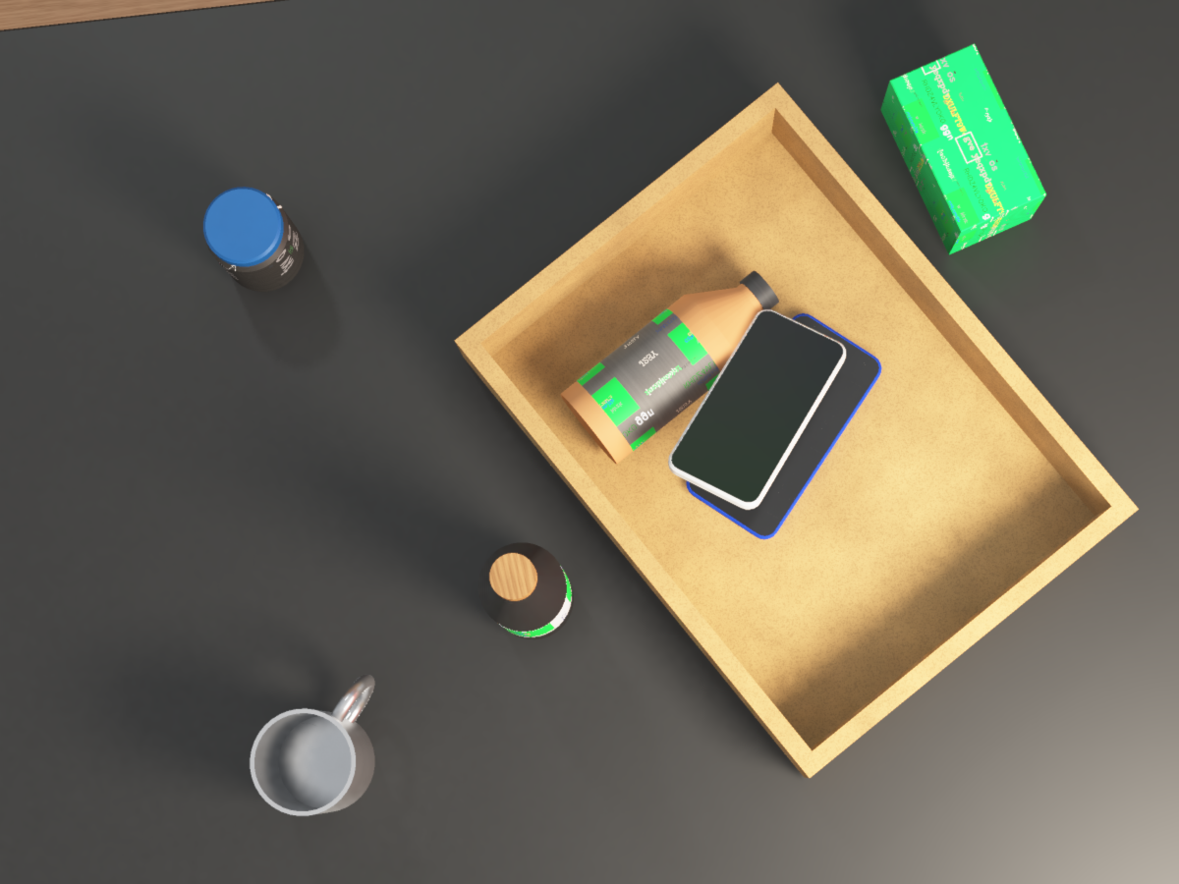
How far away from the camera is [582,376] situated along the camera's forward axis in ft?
5.925

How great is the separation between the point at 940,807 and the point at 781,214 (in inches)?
17.87

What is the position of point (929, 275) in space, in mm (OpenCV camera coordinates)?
(244, -119, 1773)

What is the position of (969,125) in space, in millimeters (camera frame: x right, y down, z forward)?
(273, -228, 1778)

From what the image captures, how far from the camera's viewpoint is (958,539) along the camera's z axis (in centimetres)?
182.1

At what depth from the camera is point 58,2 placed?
2.801m

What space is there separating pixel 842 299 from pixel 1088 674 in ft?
1.081

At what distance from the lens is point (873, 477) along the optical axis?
182.9 centimetres

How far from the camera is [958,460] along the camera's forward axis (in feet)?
5.998

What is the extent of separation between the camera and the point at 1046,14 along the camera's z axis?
73.68 inches

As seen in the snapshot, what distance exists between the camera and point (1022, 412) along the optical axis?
1.787 m

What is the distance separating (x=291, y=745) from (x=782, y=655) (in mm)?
366

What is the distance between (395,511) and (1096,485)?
0.511 meters

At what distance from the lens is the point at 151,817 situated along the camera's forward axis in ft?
5.966
